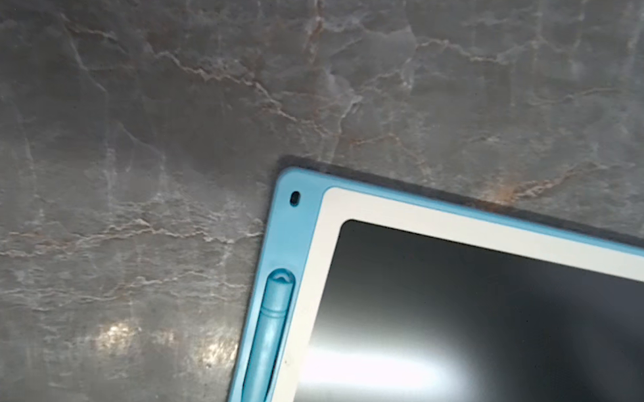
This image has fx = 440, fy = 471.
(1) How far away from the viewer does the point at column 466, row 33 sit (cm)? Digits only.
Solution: 14.9
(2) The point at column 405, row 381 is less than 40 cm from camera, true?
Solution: yes
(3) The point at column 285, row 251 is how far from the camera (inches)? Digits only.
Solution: 5.9
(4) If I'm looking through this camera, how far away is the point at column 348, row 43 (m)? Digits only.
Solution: 0.142
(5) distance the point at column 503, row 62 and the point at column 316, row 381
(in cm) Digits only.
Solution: 12.4
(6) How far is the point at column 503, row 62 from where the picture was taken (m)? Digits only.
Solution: 0.154
